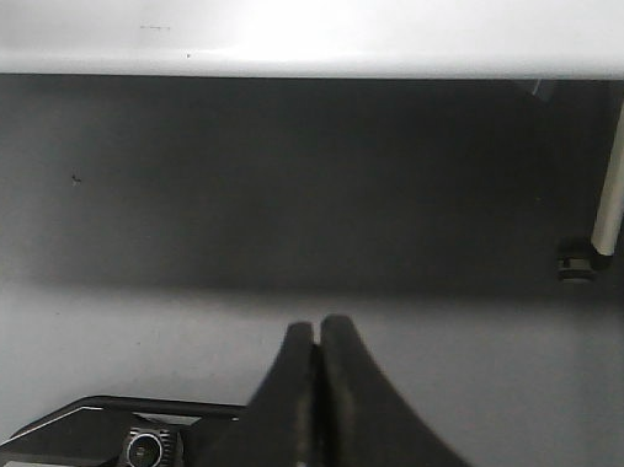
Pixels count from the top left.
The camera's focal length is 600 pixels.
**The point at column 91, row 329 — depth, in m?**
Roughly 1.091 meters.

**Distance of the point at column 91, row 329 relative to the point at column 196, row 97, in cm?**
Roughly 46.8 centimeters.

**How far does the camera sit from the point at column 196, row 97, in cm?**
Roughly 115.7 centimeters.

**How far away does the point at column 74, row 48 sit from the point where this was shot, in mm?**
Roughly 390 millimeters.

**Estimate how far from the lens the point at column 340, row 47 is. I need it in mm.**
Roughly 382 millimeters.

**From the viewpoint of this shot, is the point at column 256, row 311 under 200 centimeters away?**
Yes.

